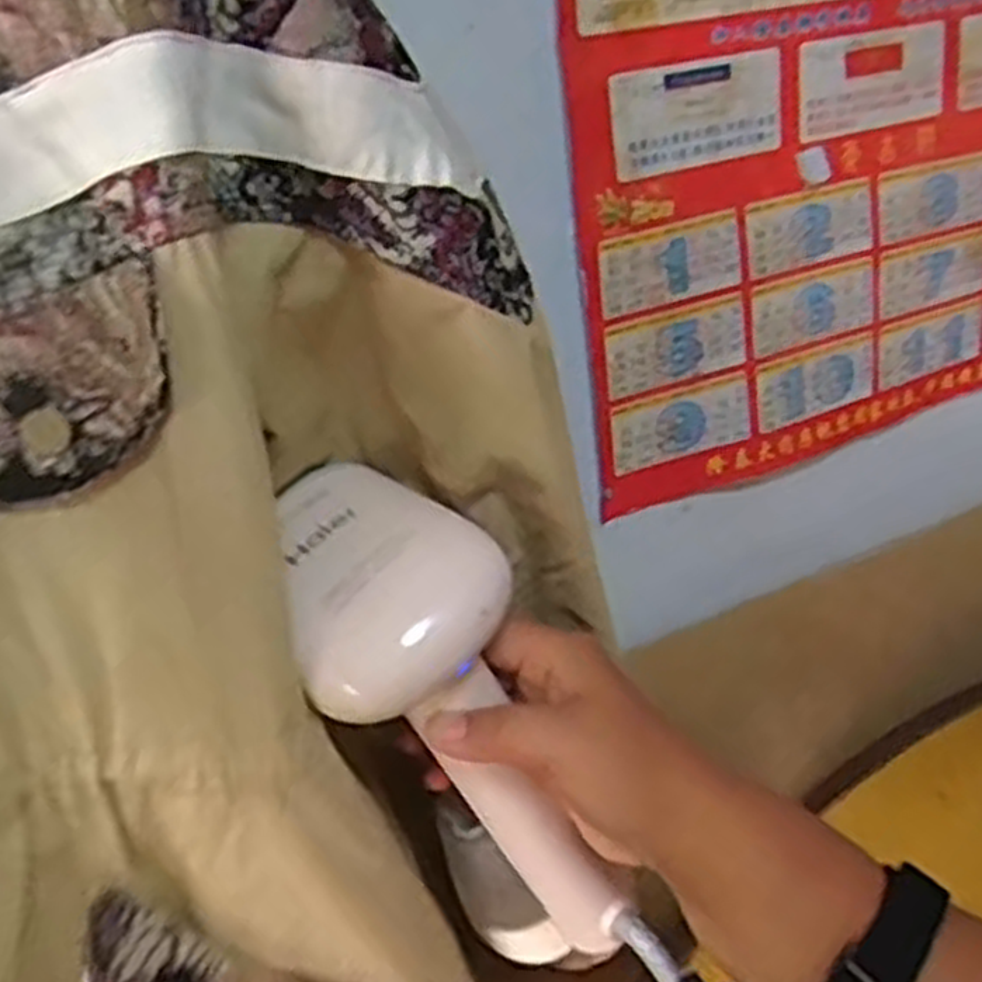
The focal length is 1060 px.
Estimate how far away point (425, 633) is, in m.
0.418
